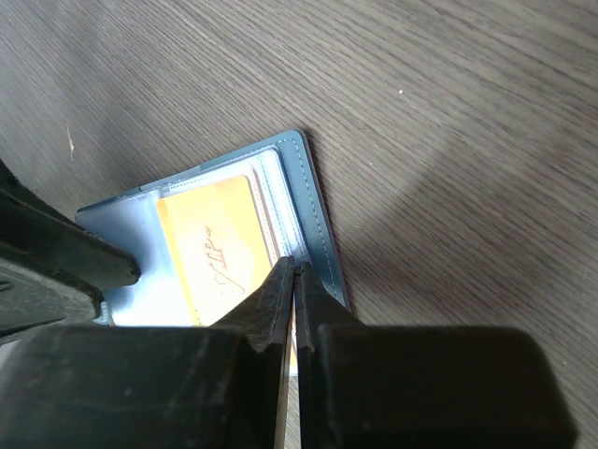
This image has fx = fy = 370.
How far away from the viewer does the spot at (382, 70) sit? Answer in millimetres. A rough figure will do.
about 122 mm
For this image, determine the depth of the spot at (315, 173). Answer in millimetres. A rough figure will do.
about 141 mm
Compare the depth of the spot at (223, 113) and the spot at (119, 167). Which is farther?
the spot at (119, 167)
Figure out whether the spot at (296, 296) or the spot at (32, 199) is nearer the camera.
the spot at (296, 296)
